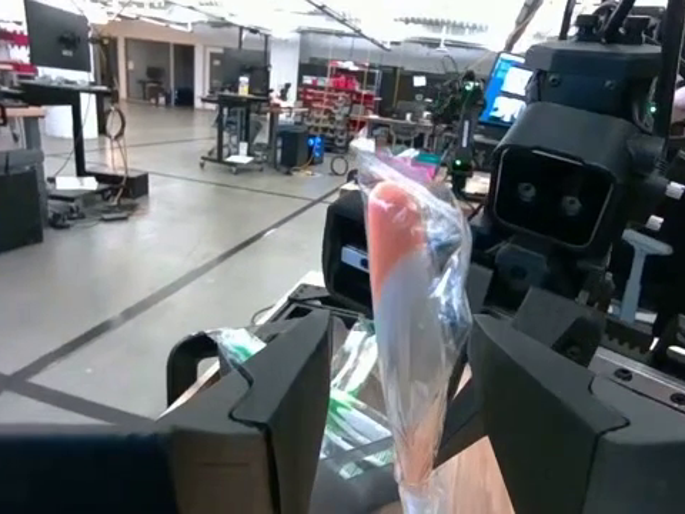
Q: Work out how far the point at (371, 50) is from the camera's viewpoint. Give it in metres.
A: roughly 5.76 metres
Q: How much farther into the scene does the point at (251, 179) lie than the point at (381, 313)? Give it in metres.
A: roughly 5.64 metres
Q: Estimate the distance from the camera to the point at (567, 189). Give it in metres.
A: roughly 0.18 metres
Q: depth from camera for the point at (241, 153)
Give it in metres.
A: roughly 6.12 metres
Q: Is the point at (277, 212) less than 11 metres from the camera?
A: yes
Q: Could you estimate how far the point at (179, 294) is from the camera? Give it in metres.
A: roughly 2.71 metres
